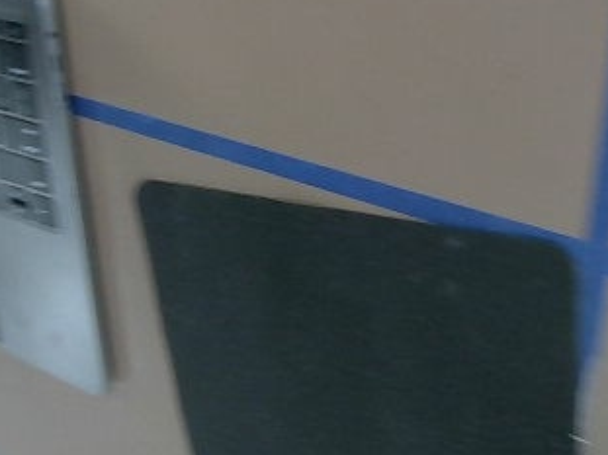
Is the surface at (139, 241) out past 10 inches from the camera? Yes.
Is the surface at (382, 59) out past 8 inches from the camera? Yes.
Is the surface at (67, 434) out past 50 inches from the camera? No.
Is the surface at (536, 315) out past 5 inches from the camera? Yes.
